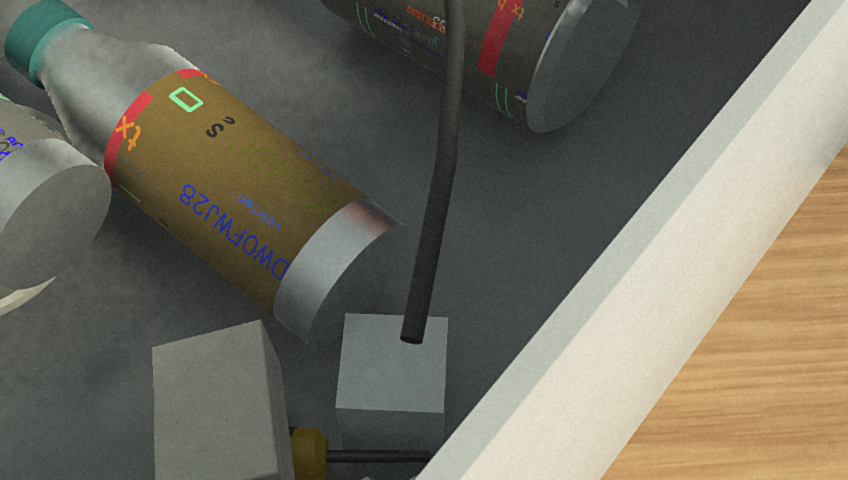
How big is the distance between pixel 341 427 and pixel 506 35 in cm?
14.4

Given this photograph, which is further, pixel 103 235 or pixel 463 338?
pixel 103 235

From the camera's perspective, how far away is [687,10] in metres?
0.45

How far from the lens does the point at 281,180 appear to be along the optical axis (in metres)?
0.33

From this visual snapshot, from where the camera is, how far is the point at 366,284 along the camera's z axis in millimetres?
346

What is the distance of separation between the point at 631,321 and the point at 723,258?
0.08 meters

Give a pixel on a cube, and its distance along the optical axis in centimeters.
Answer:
(391, 385), 31.8 centimeters

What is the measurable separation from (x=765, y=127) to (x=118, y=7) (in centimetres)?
31.6

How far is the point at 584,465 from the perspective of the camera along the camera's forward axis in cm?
28.3

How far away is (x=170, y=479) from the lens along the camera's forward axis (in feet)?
0.94

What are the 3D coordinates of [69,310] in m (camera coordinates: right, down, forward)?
(-0.125, 0.025, 0.370)

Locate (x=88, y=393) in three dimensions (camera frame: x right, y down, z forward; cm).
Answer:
(-11.3, 5.2, 35.2)

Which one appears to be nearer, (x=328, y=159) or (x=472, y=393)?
(x=472, y=393)

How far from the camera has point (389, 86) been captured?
1.395 feet

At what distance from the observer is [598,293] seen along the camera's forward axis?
0.18 meters

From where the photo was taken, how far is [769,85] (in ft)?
0.67

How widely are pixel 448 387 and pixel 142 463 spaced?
103mm

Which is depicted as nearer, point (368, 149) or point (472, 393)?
point (472, 393)
